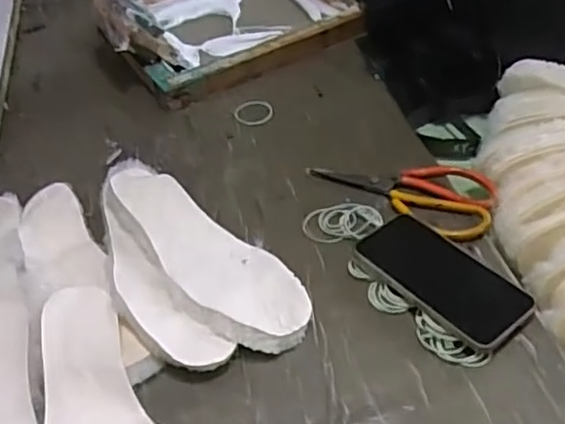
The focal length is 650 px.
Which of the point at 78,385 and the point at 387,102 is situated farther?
the point at 387,102

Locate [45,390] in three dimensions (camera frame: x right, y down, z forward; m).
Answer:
(-0.187, 0.141, 0.510)

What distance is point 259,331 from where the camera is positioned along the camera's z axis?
1.785 ft

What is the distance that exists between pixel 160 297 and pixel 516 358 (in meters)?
0.302

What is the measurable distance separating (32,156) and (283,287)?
400 millimetres

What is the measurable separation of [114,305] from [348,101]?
41.1cm

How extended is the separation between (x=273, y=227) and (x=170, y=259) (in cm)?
12.0

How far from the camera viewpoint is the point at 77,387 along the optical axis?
509 mm

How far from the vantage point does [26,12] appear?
107.4 centimetres

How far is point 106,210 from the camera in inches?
26.47

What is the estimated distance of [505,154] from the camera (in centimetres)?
68.7

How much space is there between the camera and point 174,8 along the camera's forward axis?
1.017 m

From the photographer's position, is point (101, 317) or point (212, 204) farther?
point (212, 204)

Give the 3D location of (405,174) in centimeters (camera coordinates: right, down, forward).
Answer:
(13.1, -4.0, 69.4)

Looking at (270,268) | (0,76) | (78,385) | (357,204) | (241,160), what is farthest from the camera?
(0,76)

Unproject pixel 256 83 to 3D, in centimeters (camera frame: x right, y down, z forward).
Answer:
(-3.5, -17.4, 87.4)

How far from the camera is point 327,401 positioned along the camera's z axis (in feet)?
1.704

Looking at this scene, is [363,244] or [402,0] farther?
[402,0]

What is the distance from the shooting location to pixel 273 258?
0.620m

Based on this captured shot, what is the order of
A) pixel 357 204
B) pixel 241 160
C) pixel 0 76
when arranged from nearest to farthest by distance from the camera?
pixel 357 204
pixel 241 160
pixel 0 76

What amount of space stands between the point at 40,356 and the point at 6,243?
6.63 inches

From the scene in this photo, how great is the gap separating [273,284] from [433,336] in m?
0.145

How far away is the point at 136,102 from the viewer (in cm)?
86.6
